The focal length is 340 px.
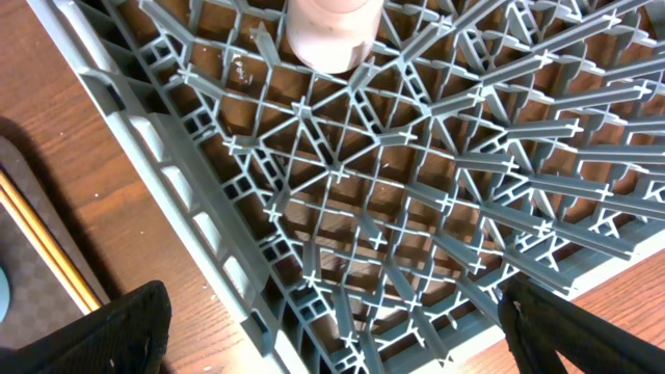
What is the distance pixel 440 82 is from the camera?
0.993 ft

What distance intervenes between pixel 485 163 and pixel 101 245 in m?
0.36

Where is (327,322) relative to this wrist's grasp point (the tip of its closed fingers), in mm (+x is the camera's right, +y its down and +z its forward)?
(-1, 100, 237)

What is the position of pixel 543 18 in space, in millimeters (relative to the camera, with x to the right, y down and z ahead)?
(192, -149, 298)

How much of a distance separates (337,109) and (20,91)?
0.927 feet

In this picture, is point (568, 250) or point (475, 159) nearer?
point (475, 159)

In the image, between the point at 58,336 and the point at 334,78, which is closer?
the point at 58,336

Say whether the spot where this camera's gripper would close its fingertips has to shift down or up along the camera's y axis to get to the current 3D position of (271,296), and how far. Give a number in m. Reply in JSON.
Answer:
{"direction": "down", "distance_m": 0.061}

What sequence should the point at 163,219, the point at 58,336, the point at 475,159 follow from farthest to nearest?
the point at 163,219 → the point at 475,159 → the point at 58,336

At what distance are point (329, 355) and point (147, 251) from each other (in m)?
0.20

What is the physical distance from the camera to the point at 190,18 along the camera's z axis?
0.29 metres

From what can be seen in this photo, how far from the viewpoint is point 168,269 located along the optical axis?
1.060 feet

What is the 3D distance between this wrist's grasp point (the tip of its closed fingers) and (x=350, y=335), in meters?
0.17

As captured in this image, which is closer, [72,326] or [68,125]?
[72,326]

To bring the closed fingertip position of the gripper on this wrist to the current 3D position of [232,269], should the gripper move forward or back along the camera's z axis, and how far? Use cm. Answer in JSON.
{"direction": "forward", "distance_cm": 15.4}

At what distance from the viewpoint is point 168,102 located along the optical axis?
28.8 cm

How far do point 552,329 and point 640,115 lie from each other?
36.0cm

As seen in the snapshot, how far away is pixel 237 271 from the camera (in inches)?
9.95

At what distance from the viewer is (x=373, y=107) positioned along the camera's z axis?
0.30 metres

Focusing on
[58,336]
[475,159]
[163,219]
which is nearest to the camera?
[58,336]

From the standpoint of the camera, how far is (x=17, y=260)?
0.31 m

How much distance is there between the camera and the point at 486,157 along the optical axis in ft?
0.93

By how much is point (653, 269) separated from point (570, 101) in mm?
205

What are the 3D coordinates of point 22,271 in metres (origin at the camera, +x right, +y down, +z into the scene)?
(-0.287, 0.081, 0.313)

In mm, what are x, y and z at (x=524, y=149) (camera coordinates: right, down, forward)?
(182, -34, 314)

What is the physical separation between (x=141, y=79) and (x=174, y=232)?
139 millimetres

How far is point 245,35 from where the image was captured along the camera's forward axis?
293 mm
